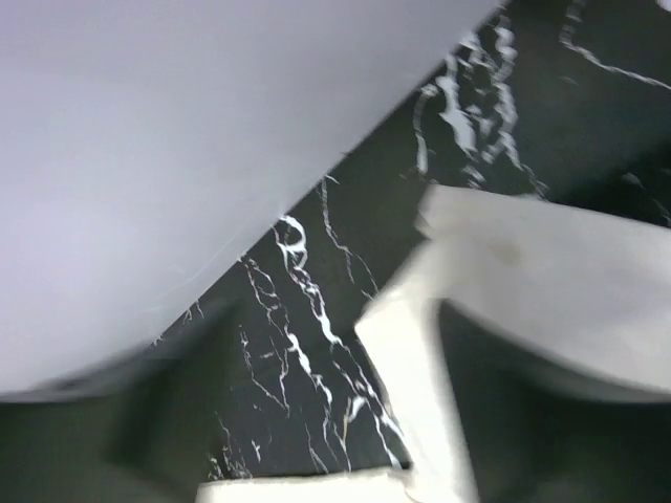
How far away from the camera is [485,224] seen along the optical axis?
0.188 m

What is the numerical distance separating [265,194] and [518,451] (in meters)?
0.190

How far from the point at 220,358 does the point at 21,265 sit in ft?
0.432

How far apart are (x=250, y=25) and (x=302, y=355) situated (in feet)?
0.658

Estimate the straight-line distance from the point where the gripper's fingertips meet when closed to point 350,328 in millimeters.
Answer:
99

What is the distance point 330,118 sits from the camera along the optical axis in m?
0.197

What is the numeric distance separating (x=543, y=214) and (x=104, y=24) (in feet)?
0.548

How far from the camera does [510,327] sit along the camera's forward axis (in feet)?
0.606

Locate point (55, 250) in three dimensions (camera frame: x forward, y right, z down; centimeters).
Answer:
(19.0, -13.3, -0.2)

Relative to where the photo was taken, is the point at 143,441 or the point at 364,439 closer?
the point at 143,441

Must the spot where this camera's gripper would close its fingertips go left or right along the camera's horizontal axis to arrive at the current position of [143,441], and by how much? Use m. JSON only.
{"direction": "left", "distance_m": 0.035}

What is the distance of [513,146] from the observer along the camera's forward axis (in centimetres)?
17.7

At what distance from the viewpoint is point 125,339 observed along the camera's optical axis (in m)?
0.360

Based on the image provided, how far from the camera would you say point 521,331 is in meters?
0.182

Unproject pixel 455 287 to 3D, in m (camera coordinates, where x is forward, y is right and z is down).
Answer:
(0.199, 0.056, 0.015)

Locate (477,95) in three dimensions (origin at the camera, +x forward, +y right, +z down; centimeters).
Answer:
(18.4, 6.2, -7.2)

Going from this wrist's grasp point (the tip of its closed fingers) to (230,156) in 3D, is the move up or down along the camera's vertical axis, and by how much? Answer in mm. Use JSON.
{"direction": "up", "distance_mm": 65}

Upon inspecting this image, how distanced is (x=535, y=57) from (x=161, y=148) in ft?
0.512

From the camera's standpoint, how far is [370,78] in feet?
0.595

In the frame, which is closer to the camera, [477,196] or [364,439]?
[477,196]

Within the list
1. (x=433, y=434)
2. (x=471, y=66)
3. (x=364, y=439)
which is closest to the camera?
(x=471, y=66)

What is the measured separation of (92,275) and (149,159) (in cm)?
10.2

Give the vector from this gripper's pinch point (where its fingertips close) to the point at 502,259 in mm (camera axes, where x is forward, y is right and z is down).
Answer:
(35, 75, -18)

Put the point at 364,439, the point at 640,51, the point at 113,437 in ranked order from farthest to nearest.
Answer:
the point at 364,439
the point at 640,51
the point at 113,437

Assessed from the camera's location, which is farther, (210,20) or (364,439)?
(364,439)

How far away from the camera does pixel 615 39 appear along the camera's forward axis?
15.1 cm

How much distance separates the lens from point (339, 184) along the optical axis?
23.9 centimetres
